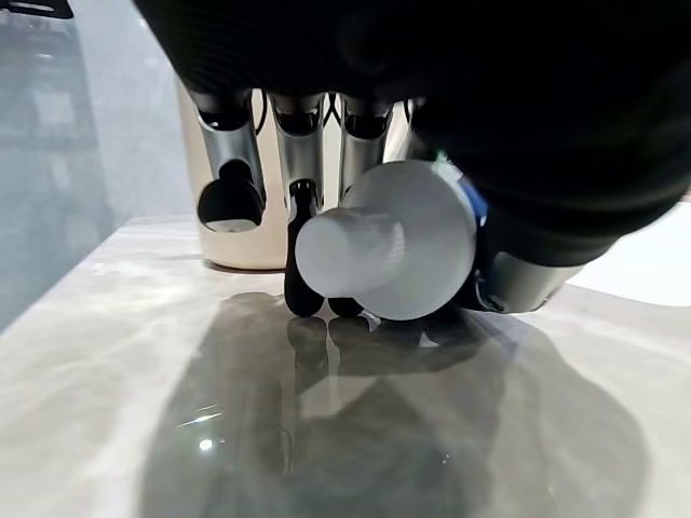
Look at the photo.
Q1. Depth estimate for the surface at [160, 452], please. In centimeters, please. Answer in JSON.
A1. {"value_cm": 6}

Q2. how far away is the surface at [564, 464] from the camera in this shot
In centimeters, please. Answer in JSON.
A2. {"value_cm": 6}

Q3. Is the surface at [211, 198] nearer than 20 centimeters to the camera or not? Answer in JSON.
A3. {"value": true}

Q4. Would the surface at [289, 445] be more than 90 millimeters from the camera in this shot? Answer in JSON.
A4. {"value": false}

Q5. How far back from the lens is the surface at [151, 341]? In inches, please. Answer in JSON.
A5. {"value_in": 4}

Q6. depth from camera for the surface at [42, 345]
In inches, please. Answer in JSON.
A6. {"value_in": 5}

